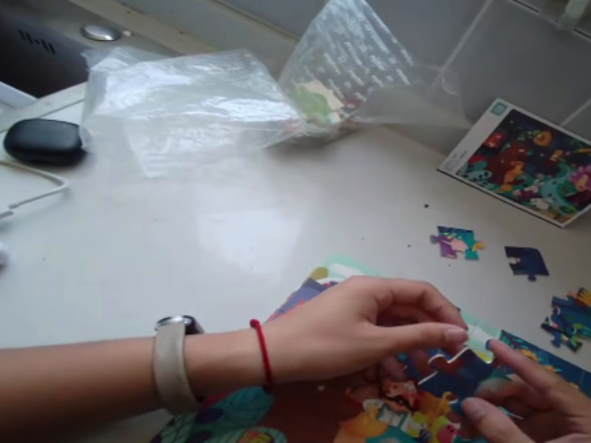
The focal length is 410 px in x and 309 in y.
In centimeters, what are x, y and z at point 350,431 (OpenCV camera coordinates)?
(3.8, 19.2, 27.8)

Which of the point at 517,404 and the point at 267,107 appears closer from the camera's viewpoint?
the point at 517,404

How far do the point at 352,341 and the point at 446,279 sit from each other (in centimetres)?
18.1

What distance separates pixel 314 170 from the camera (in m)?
0.450

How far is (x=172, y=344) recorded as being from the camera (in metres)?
0.235

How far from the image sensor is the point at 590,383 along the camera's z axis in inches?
12.59

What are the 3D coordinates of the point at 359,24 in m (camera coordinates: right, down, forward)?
(0.051, -0.202, 0.323)

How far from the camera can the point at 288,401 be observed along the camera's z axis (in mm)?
290

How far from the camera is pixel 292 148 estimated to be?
45.7cm

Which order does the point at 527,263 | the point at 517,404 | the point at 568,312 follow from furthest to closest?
the point at 527,263, the point at 568,312, the point at 517,404

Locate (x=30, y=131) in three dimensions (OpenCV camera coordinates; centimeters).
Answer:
(-21.0, -9.7, 39.6)

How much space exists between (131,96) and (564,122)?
410mm

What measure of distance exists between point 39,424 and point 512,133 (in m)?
0.484

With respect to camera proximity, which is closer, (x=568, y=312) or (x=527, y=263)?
(x=568, y=312)

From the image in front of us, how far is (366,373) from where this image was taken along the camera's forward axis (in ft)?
1.012

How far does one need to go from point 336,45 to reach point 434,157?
0.737ft

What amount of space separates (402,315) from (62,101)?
40.4 cm

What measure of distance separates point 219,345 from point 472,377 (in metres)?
0.156

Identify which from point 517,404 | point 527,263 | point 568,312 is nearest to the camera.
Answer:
point 517,404

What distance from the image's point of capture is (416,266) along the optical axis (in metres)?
0.380

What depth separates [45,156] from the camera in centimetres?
39.5

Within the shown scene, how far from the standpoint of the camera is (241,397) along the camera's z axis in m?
0.289
